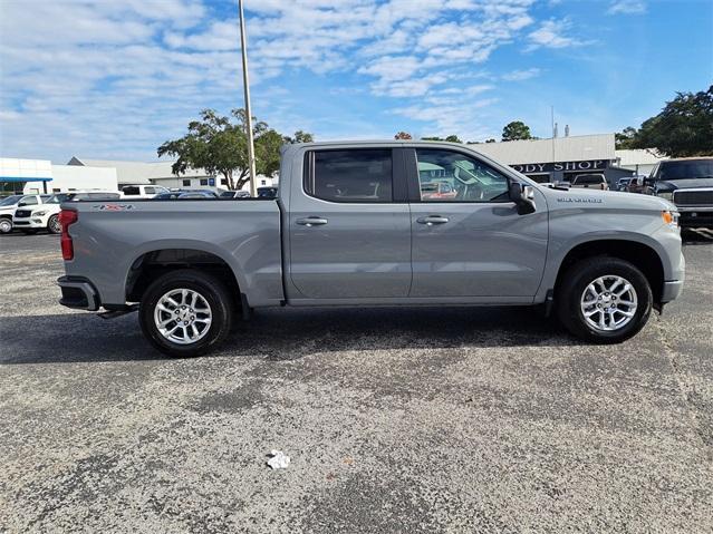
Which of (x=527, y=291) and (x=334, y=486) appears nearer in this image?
(x=334, y=486)

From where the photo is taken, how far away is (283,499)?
8.73 feet

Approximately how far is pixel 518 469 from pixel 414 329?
8.96ft

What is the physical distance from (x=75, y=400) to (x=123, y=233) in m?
1.49

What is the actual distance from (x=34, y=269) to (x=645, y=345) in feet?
37.9

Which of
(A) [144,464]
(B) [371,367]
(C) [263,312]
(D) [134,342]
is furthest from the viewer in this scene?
(C) [263,312]

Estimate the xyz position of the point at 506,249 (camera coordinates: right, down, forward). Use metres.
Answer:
(1.38, -0.17, 4.74)

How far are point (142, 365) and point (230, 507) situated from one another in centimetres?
249

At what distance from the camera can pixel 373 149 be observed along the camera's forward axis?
4.87 meters

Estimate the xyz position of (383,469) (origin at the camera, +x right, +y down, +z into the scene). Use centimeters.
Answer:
(15, 115, 291)

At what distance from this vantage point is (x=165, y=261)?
4.83 meters

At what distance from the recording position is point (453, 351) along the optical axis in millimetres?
4819

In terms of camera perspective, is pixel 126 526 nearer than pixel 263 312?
Yes

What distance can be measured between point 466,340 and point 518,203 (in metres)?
1.45

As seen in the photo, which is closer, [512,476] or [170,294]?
[512,476]

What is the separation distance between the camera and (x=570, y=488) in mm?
2686

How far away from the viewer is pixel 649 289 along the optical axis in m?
4.82

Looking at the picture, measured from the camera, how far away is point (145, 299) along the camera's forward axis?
185 inches

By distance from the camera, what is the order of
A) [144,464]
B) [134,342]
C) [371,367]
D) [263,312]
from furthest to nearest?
[263,312] > [134,342] > [371,367] > [144,464]

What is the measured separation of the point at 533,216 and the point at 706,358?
75.8 inches

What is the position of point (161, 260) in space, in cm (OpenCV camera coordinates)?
(-183, -6, 481)

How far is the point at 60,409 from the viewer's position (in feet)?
12.5

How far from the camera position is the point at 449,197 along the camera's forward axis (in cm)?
479
